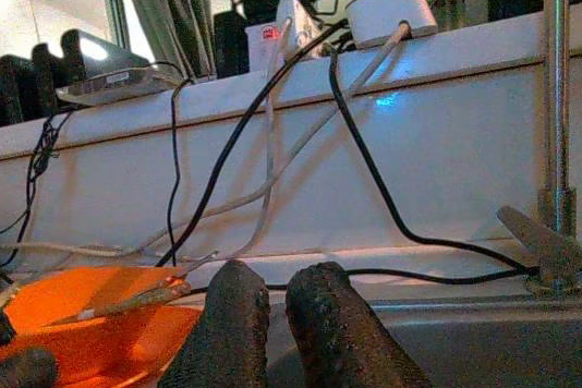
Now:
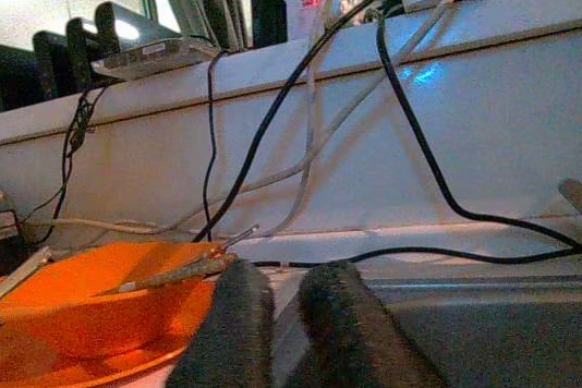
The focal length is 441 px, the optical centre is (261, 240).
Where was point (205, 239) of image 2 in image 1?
[169, 262]
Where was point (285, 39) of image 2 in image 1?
[247, 69]
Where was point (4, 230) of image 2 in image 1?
out of view
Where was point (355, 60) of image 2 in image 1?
[312, 91]
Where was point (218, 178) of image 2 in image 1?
[182, 202]
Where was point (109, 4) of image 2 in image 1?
[75, 32]
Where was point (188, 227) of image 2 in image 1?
[153, 250]
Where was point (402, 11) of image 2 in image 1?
[354, 47]
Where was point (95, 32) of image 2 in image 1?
[61, 57]
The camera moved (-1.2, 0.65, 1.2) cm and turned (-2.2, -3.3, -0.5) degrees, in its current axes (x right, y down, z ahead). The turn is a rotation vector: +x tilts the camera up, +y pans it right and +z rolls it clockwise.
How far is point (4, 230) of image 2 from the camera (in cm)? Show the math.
Same point in image 1: out of view, so can't triangulate
Depth by eye ≈ 56.3 cm
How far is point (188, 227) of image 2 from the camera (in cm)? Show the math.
Same point in image 1: (153, 250)
Lens distortion: small
With the camera's turn undone = (153, 250) rotated by (2.2, 3.3, 0.5) degrees = (180, 232)
Parallax in x = 180 − 188 = -8 px, too small to triangulate
Depth by eye ≈ 50.5 cm
